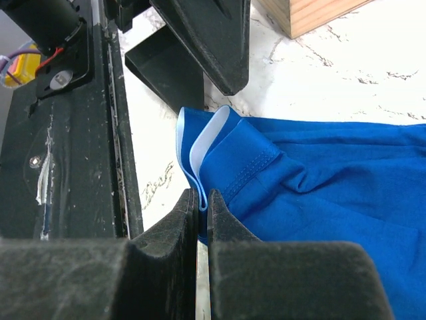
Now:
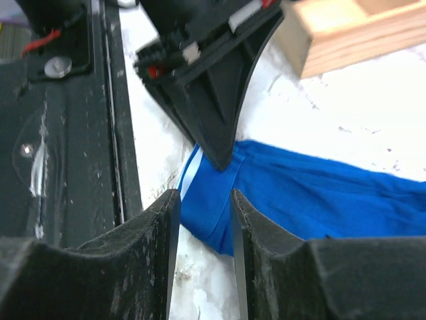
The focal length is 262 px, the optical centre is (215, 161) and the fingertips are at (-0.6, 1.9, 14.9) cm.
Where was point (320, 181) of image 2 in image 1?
[336, 150]
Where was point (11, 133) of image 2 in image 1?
[23, 148]
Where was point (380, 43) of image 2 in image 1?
out of view
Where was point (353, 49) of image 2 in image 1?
out of view
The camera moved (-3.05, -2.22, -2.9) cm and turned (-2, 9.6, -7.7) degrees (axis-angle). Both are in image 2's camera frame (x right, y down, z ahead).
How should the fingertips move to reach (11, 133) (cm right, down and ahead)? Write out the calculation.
Match in image 1: (23, 148)
Lens distortion: small
Without the rotation = (23, 148) rotated by (2, -9.6, 7.7) degrees = (-51, 103)
Disparity in x = -51 - 11 = -62 px
Pixels from centre = -51 - 215 = -266 px
Depth = (focal length · move right - pixels from centre · move ahead) / disparity = (262 · (-3.05) - (-266) · (-2.9)) / (-62) = (-799.1 - 771.4) / (-62) = -1570.5 / (-62) = 25.3 cm
Right of the camera ≈ -20.0 cm
Down from the camera ≈ -2.8 cm
From the fingertips = (right, down, depth) - fingertips = (-20.0, -2.8, 25.3) - (-0.6, 1.9, 14.9) = (-19.4, -4.7, 10.4) cm
Would closing now pinch that exact spot? no
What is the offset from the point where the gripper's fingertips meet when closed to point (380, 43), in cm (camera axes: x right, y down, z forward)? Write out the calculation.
Match in image 1: out of view, so can't triangulate
Estimated depth ≈ 24.6 cm
Right of the camera ≈ 15.8 cm
Down from the camera ≈ -11.3 cm
From the fingertips = (right, down, depth) - fingertips = (15.8, -11.3, 24.6) - (-0.6, 1.9, 14.9) = (16.4, -13.2, 9.7) cm
Would closing now pinch that exact spot? no
